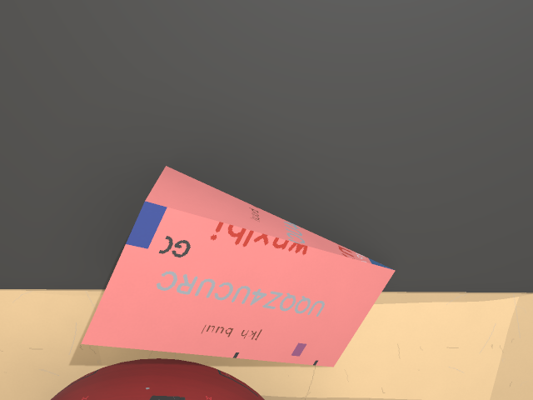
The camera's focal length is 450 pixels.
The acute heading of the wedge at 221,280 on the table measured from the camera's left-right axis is 27 degrees.
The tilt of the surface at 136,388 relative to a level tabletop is 80 degrees.
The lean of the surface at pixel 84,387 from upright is 13 degrees.
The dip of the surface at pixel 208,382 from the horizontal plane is 76 degrees.
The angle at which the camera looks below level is 71 degrees.
